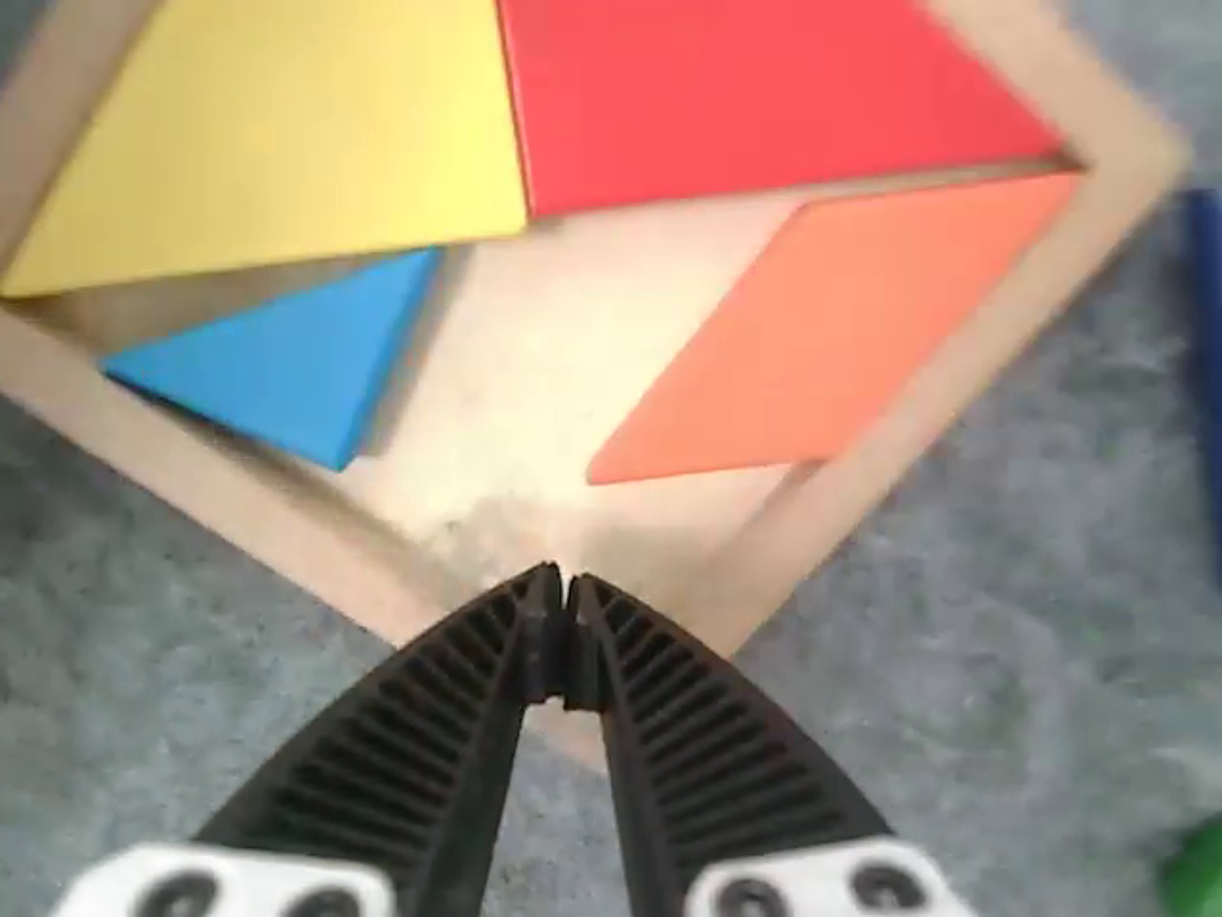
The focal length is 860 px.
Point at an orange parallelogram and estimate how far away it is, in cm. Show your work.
Pixel: (841, 325)
Opposite edges: (756, 260), (899, 389)
Size in pixels = sqrt((899 - 756)^2 + (389 - 260)^2) = 193 px
Real size: about 2.9 cm
Depth = focal length * real size / size in pixels = 860 * 2.9 / 193 = 12.9 cm
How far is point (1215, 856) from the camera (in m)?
0.15
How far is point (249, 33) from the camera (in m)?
0.11
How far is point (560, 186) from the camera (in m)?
0.12
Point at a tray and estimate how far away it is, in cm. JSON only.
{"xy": [231, 505], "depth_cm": 13.0}
